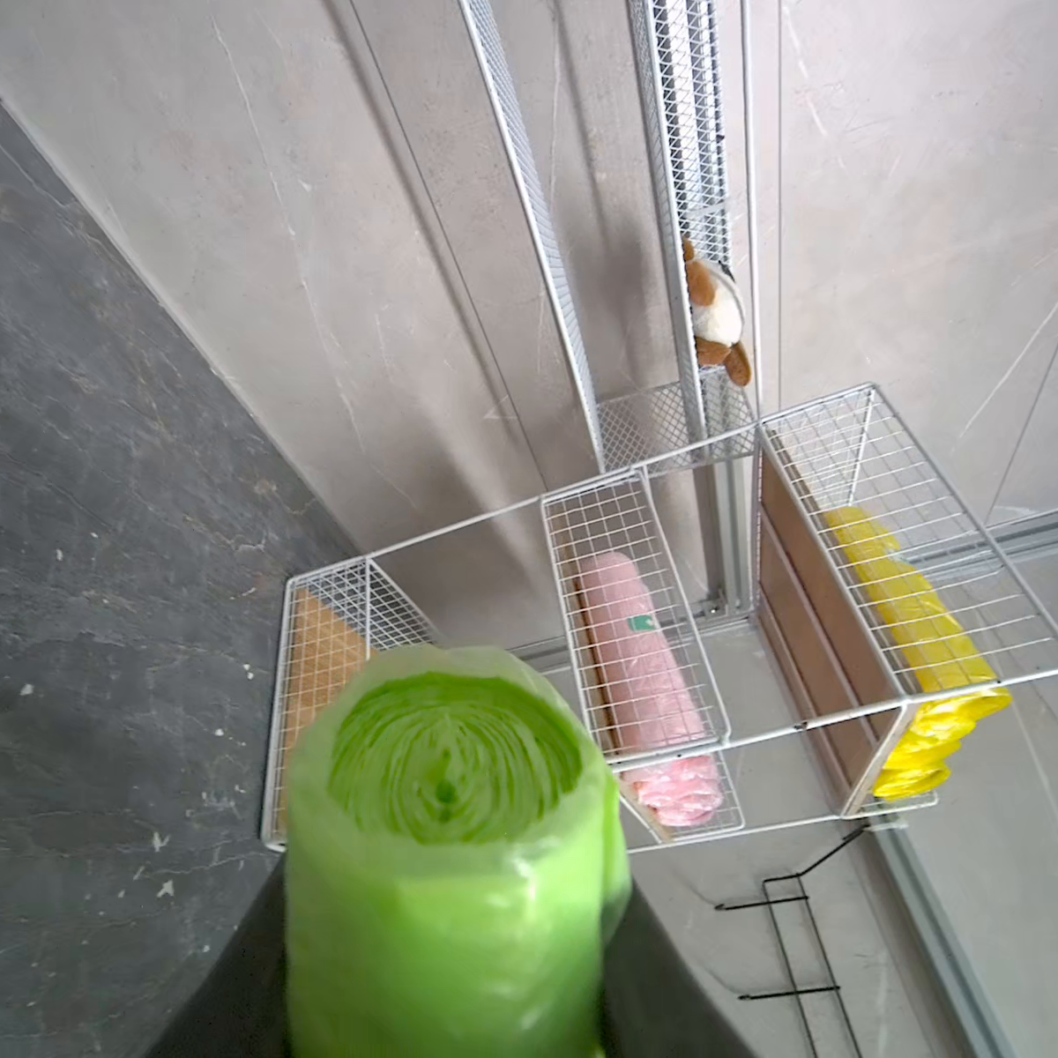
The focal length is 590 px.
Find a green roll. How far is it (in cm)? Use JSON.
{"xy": [400, 817], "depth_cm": 6.5}
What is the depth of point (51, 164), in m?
0.404
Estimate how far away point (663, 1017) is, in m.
0.059
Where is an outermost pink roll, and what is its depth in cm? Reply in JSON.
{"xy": [647, 696], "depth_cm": 36.8}
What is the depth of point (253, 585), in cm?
48.3
